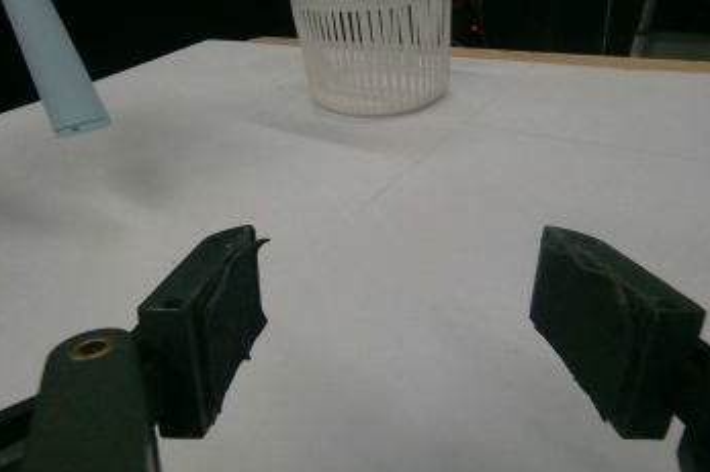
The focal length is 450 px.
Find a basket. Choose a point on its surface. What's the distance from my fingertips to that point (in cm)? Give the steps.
Where the fingertips would meet: at (396, 270), depth ≈ 11.2 cm
Basket: at (373, 56), depth ≈ 32.5 cm
Ahead = object depth - fingertip depth = 32.5 - 11.2 = 21.3 cm
Right of the fingertips ≈ 0.0 cm
Down from the fingertips ≈ -14.5 cm
Total distance = √(ahead² + right² + down²) = √(21.3² + 0.0² + (-14.5)²) = 25.8 cm
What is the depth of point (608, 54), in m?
1.429
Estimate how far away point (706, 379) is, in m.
0.063
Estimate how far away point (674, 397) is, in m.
0.069
